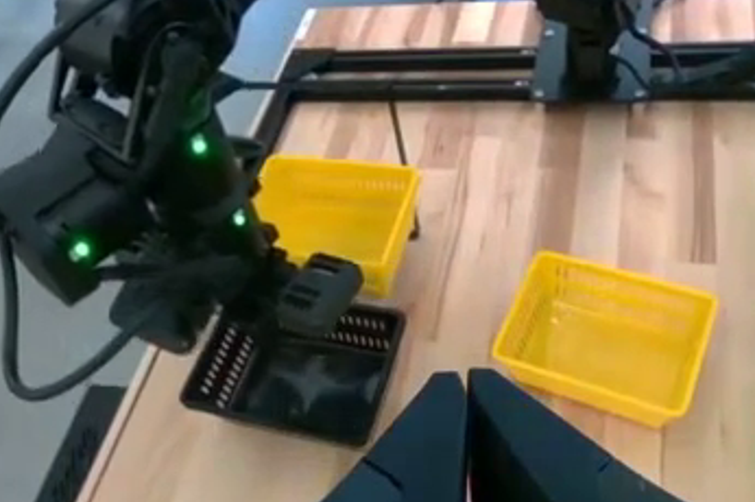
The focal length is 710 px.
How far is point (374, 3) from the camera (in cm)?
253.9
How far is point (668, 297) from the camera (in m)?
0.59
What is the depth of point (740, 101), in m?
0.75
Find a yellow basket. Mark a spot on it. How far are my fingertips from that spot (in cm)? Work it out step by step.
Where the fingertips would meet: pixel (460, 403), depth ≈ 11.0 cm
Yellow basket: pixel (603, 335), depth ≈ 62.5 cm
Ahead = object depth − fingertip depth = 62.5 − 11.0 = 51.5 cm
Right of the fingertips ≈ 17.4 cm
Down from the fingertips ≈ 3.0 cm
Total distance = √(ahead² + right² + down²) = √(51.5² + 17.4² + 3.0²) = 54.4 cm
